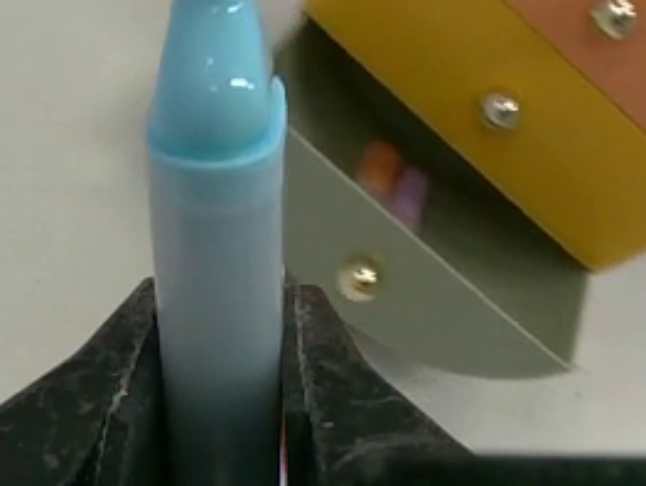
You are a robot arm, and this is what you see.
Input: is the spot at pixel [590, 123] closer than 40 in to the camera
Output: Yes
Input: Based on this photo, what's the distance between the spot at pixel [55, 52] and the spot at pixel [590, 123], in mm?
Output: 285 mm
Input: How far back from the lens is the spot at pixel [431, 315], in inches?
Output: 19.1 in
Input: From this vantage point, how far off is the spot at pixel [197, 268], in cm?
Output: 10.3 cm
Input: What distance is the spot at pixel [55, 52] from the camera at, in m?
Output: 0.518 m
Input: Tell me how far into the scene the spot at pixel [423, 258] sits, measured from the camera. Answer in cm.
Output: 46.4 cm
